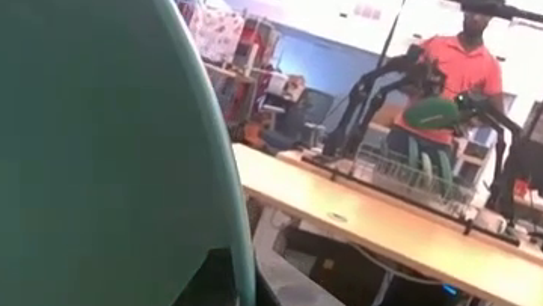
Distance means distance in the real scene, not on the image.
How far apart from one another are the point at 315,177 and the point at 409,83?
3.015 ft

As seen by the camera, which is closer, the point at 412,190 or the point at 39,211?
the point at 39,211

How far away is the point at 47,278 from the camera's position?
13.0 cm

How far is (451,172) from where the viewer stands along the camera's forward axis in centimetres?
240.3

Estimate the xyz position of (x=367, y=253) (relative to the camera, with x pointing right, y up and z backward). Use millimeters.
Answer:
(379, -408, -2010)

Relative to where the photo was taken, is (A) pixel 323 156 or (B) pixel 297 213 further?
(A) pixel 323 156

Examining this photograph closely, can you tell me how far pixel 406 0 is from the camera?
288.2 centimetres

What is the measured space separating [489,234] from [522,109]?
97.4cm

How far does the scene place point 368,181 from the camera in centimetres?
240.1

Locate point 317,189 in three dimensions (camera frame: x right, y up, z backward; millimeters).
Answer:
(179, -148, -2010)

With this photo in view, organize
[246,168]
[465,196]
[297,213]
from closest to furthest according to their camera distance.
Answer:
[297,213], [246,168], [465,196]

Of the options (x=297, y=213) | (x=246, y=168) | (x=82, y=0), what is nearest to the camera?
(x=82, y=0)

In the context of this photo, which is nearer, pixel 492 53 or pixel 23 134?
pixel 23 134

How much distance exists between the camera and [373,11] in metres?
4.454

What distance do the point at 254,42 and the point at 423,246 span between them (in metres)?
3.375

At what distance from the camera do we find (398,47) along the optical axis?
2933 mm

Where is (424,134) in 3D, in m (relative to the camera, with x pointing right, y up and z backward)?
(0.755, 0.086, -2.574)

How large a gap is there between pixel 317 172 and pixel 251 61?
265.2 cm

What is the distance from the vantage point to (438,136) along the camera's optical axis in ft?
8.416

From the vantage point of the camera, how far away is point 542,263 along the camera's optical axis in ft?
6.843

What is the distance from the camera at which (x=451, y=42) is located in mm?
2827

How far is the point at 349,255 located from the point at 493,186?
2.671 ft

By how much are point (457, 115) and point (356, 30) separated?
2094 millimetres
